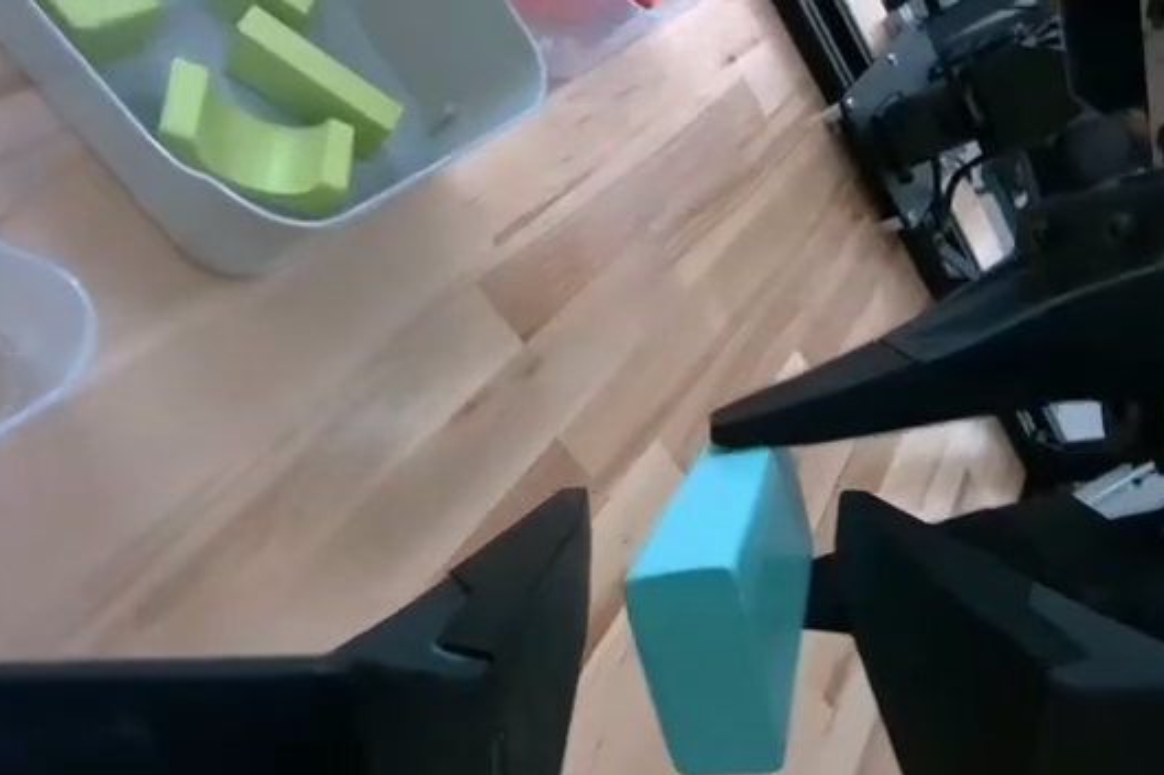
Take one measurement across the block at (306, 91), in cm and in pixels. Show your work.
Physical size ≈ 2.6 cm
Edges: (293, 113), (330, 55)
Size in pixels = sqrt((330 - 293)^2 + (113 - 55)^2) = 69 px
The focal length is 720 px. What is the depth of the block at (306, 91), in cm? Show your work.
Distance from the camera = focal length * physical size / size in pixels = 720 * 2.6 / 69 = 27.1 cm
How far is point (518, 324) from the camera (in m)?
0.348
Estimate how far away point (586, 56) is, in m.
0.406
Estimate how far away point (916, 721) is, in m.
0.081
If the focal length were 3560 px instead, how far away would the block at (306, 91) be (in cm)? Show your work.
Distance from the camera = focal length * physical size / size in pixels = 3560 * 2.6 / 69 = 134.1 cm
